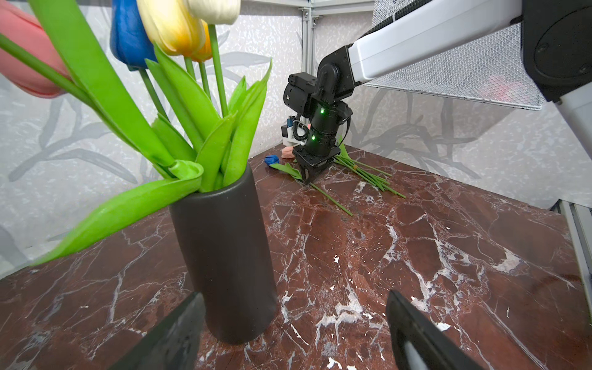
the stem at (210, 26) less than 8 cm from the end effector fingertips
(Y/N)
N
Quick check: fingertips to the blue tulip at (132, 48), along the approach axis, how far (centimeters)? Just the number.
10.2
How much do I need to move up or down, in my own frame, to center the gripper on the blue tulip at (132, 48) (centimeters)? Just the number. Positive means up.
10.2
How should I move, left or right, to get my gripper in line with the black cylindrical vase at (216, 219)?
left
How far must the jaws travel forward to reach the level of the black cylindrical vase (centimeters)? Just the number.
7.5
Test item: indicate whether the yellow tulip at (173, 28) is located left or right of the gripper.
left
With respect to the gripper, is the blue tulip at (132, 48) located on the left or on the right?
left
Depth reading at the yellow tulip at (173, 28) (centimeters)? Just the number.
12.5
